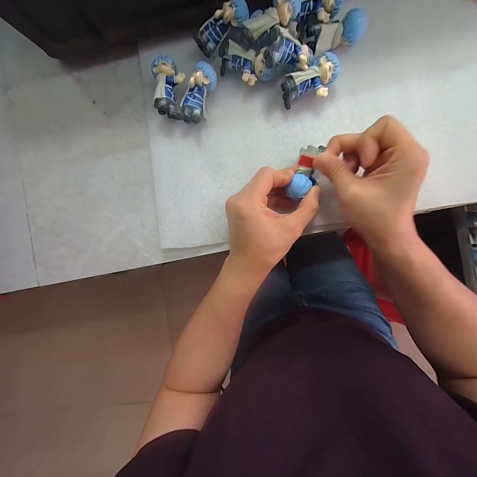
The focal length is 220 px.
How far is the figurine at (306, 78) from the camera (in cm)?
23.4
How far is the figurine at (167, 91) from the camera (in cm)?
24.6
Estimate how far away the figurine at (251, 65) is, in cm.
24.0
